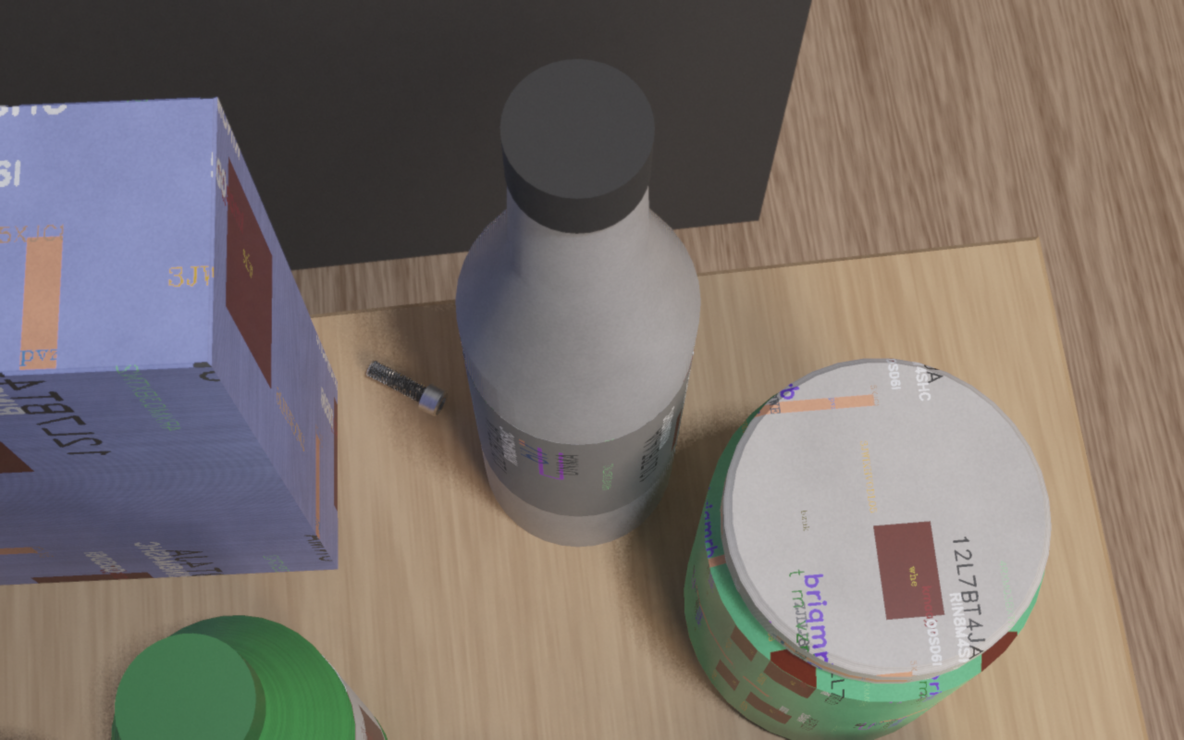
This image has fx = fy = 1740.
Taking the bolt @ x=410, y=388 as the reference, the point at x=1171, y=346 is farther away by 69 centimetres.
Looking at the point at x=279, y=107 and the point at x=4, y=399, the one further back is the point at x=279, y=107.
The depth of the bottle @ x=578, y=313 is 39 centimetres.
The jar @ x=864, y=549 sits 42 centimetres from the camera.
